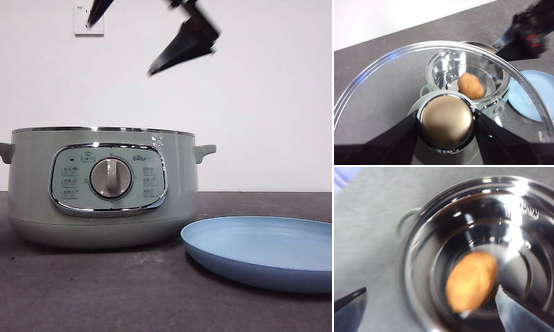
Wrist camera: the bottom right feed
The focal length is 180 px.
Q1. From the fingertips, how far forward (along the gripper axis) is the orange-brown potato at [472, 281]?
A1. 10.4 cm.

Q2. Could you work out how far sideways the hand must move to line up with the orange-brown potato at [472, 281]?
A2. 5.4 cm right.

